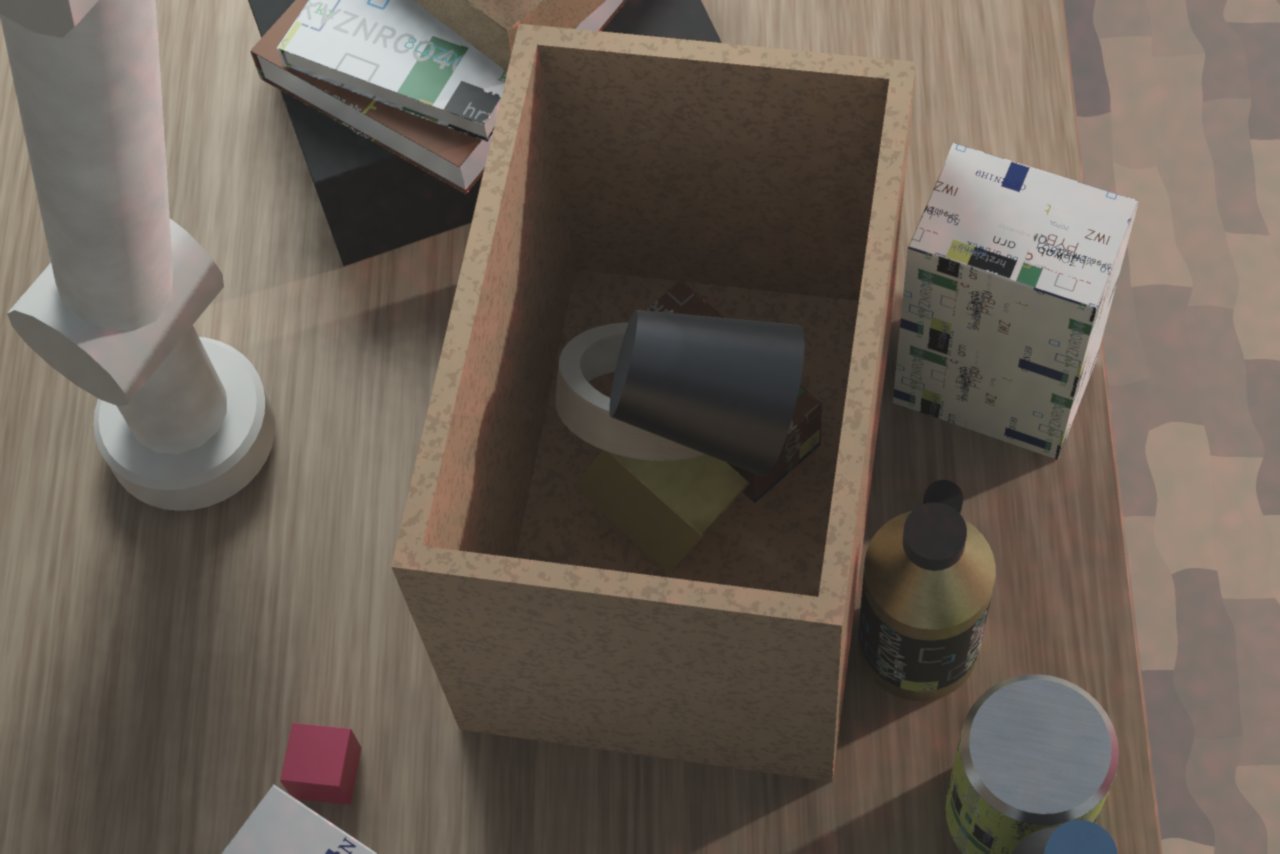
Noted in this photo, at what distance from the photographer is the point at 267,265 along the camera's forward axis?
4.184ft

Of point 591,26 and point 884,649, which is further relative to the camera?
point 591,26

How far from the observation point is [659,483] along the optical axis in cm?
111.2

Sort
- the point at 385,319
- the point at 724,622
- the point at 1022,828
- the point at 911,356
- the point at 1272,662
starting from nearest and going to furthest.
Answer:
the point at 724,622 → the point at 1022,828 → the point at 911,356 → the point at 385,319 → the point at 1272,662

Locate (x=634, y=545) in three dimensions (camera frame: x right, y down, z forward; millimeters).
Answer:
(-3, 65, 1174)

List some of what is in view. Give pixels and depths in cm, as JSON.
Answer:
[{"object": "can", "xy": [1028, 763], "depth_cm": 99.4}, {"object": "cube", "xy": [321, 763], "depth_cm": 109.8}]

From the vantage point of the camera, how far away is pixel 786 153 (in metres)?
1.114

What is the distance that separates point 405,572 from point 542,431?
27.8 centimetres

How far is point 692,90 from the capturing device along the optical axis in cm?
107.7

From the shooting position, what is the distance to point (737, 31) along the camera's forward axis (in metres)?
1.333

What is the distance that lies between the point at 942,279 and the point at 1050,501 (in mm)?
172

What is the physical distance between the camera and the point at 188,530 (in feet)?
3.931

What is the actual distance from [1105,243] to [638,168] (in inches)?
10.07

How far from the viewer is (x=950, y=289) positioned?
3.530 feet

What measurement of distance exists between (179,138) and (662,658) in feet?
1.745

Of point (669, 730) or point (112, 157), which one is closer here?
point (112, 157)

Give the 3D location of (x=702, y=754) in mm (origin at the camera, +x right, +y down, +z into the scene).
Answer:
(32, 170, 1104)

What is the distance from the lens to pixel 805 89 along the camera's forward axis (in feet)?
3.481
